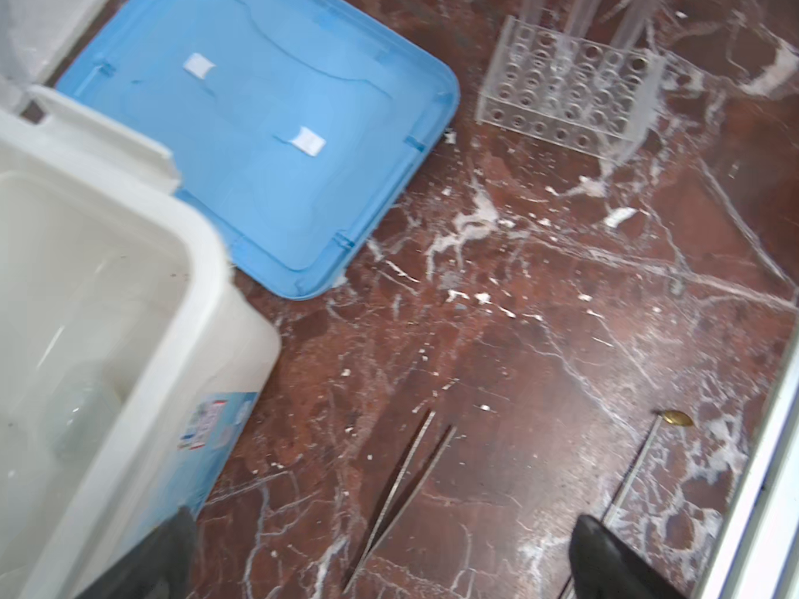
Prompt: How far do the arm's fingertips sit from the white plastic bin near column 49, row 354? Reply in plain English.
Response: The straight-line distance between the gripper tips and the white plastic bin near column 49, row 354 is 37.9 centimetres.

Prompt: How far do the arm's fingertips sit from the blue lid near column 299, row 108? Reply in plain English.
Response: The straight-line distance between the gripper tips and the blue lid near column 299, row 108 is 36.8 centimetres.

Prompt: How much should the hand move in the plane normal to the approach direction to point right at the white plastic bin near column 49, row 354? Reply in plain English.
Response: To line the gripper up with the white plastic bin near column 49, row 354 in its own frame, it should move 28.4 centimetres left and 9.6 centimetres down.

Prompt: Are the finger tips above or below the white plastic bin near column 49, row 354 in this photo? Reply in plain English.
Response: The finger tips appear below the white plastic bin near column 49, row 354 in the photo.

